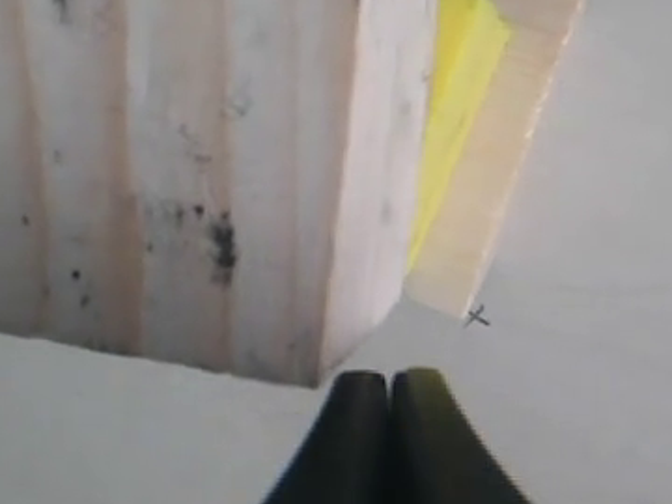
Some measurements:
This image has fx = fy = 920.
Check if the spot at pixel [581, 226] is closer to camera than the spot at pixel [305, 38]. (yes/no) no
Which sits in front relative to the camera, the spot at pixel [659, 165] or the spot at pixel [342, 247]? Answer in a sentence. It looks like the spot at pixel [342, 247] is nearer.
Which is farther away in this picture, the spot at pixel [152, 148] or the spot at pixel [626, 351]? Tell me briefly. the spot at pixel [626, 351]
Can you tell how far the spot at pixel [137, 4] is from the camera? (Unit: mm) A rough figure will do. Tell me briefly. Roughly 101 mm.
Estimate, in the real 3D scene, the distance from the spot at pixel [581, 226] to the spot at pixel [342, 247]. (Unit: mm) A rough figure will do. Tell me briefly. Best guess: 191 mm.
